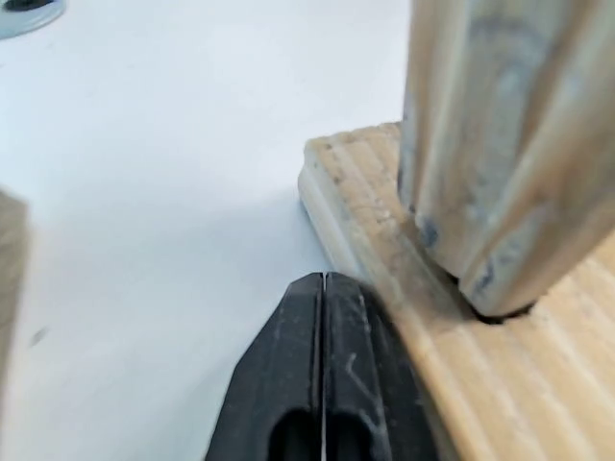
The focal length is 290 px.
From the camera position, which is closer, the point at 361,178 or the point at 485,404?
the point at 485,404

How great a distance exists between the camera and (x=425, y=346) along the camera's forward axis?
2.65 inches

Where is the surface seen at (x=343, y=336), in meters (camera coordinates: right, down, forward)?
(0.006, 0.019, 0.064)

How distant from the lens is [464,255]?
0.225 ft

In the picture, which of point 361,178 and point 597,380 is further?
point 361,178

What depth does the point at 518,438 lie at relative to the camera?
0.058m

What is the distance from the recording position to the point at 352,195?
0.304ft

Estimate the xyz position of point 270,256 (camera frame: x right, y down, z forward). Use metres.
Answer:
(-0.018, 0.002, 0.110)

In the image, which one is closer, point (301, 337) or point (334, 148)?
point (301, 337)

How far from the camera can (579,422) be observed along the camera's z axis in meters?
0.060

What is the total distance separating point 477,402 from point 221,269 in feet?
0.277

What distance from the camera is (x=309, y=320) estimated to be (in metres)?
0.070

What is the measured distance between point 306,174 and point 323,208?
0.053ft

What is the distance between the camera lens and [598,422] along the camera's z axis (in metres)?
0.061

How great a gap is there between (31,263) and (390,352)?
124 millimetres

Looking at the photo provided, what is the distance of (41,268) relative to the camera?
101mm

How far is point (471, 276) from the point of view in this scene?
68 millimetres

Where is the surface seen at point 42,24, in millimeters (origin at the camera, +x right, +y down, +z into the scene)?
(-176, -146, 181)

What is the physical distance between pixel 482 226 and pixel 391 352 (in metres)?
0.034

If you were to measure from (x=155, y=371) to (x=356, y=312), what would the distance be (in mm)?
63

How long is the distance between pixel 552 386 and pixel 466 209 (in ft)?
0.141
